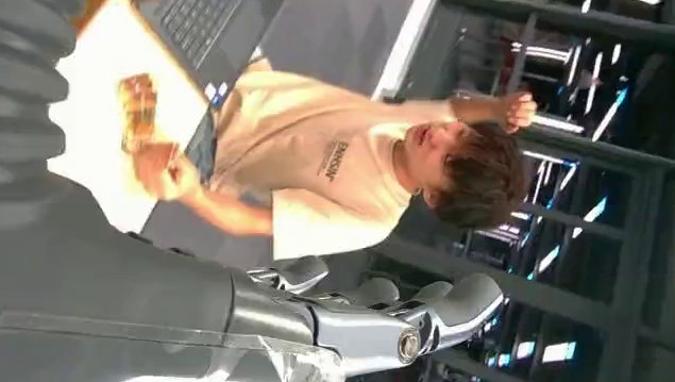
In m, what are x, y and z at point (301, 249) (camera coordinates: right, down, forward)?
(-0.073, 0.121, 0.976)

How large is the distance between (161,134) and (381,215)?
50.1 centimetres

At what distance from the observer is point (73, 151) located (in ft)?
1.89

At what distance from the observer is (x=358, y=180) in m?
1.00

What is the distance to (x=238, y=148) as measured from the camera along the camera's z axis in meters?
1.09

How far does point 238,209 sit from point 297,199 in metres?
0.15

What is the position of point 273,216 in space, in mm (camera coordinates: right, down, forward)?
(-120, 48, 901)

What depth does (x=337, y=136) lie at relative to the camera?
1.03 meters

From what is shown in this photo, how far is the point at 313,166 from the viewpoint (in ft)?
3.38

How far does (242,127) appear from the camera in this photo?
107.5 centimetres

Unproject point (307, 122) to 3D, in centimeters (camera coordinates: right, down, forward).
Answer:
(-6.6, -15.8, 106.8)

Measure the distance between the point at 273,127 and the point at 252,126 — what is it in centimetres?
4.8

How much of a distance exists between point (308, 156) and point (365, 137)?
0.13 m

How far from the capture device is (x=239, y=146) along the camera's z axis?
1.09 metres

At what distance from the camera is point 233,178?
1104mm

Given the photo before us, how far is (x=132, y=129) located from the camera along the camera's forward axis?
0.65 meters
